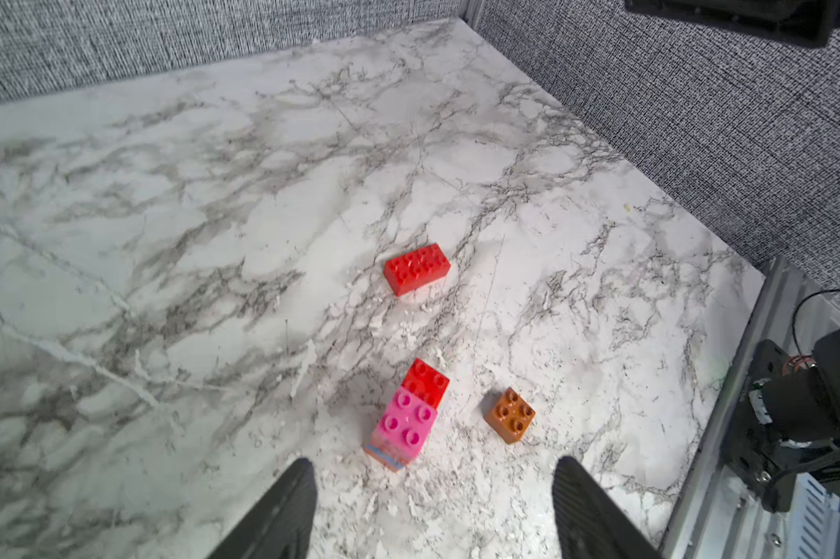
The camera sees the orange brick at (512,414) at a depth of 31 centimetres.
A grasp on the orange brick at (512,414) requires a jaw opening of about 4 centimetres.
